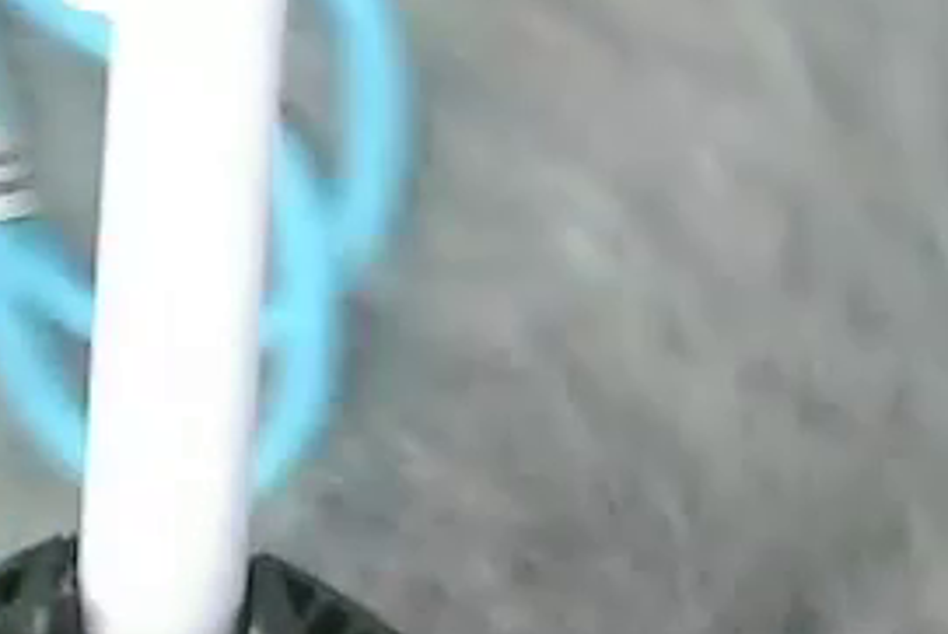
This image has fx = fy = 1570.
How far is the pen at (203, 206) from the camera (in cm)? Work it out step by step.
Actual size: about 1.3 cm
Edge pixels: (103, 200), (267, 211)
Size in pixels = sqrt((267 - 103)^2 + (211 - 200)^2) = 164 px
Depth = focal length * actual size / size in pixels = 1570 * 1.3 / 164 = 12.4 cm
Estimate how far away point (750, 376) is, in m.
0.219
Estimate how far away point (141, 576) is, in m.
0.125
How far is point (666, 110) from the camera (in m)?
0.218
